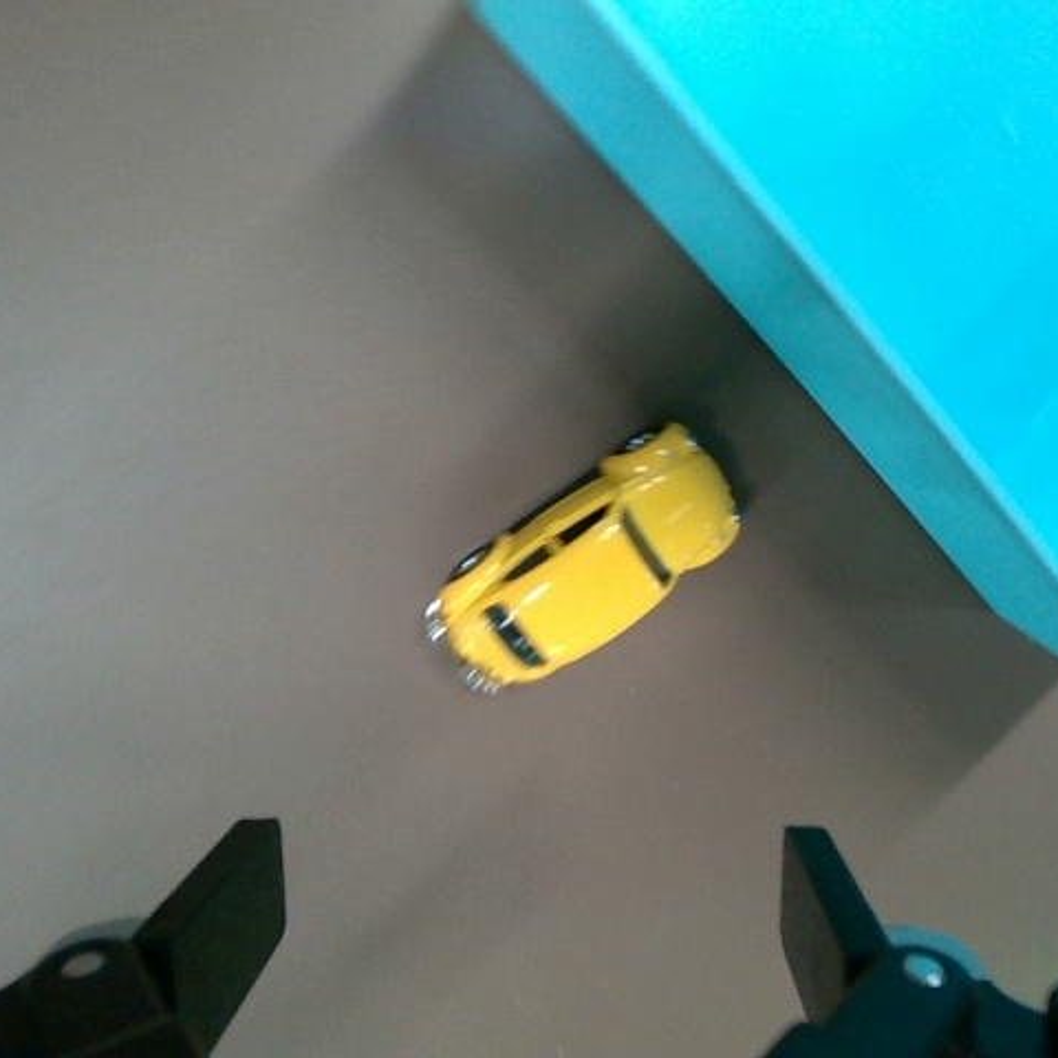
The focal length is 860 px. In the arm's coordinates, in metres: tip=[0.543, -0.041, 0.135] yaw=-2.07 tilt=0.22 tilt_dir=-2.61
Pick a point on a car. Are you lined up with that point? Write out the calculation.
Car: at (538, 596)
Where the gripper would land: (490, 638)
Gap right in the image ≈ 0.015 m
Gap up in the image ≈ 0.014 m
Image right, in the arm's axes = (cos(yaw), sin(yaw)) = (cos(-2.07), sin(-2.07)) = (-0.479, -0.878)
Image up, in the arm's axes = (-sin(yaw), cos(yaw)) = (0.878, -0.479)
Move = gap right × image right + gap up × image up = 0.015 × (-0.479, -0.878) + 0.014 × (0.878, -0.479) = (0.005, -0.020) m
Goal = tip + move = (0.543, -0.041) + (0.005, -0.020) = (0.548, -0.061) m
Length of the move = √(0.005² + (-0.020)²) = 0.021 m
Lined up (within 0.02 m)? 0.021 ≥ 0.02, so no
